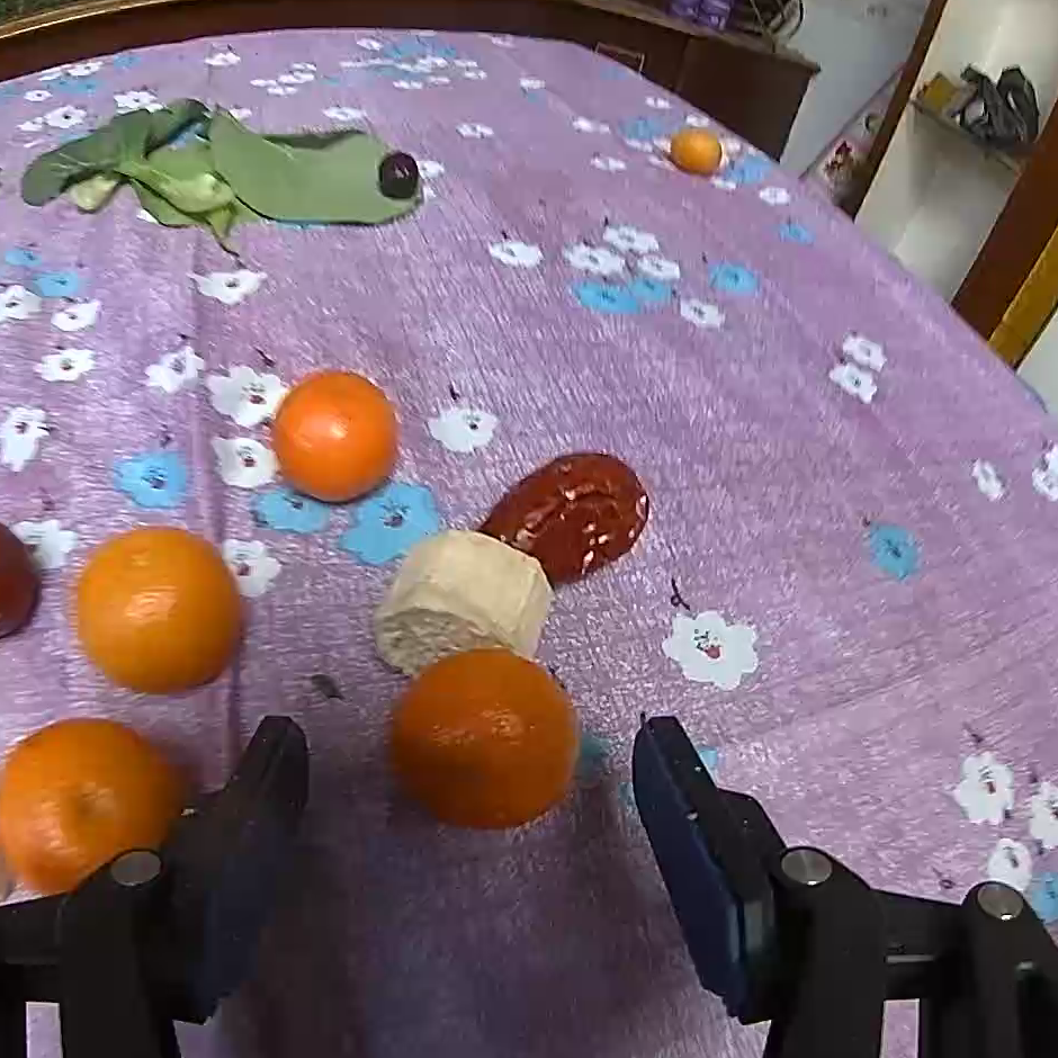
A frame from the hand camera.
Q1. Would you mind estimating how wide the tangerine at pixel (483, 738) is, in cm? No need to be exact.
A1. About 3 centimetres across.

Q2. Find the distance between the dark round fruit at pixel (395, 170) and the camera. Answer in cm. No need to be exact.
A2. Maybe 28 centimetres.

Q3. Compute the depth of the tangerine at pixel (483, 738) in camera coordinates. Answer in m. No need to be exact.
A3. Depth: 0.11 metres.

